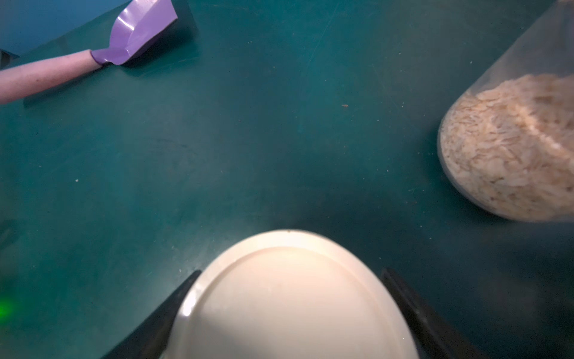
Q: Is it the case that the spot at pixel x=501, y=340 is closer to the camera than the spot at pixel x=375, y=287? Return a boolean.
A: False
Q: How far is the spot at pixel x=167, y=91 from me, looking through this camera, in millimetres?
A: 203 mm
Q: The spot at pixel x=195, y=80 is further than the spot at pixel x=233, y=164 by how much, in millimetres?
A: 35 mm
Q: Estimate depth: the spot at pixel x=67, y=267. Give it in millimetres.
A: 161 mm
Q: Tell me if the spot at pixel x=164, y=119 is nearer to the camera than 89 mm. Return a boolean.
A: False
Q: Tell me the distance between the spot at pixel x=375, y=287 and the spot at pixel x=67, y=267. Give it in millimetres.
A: 230 mm
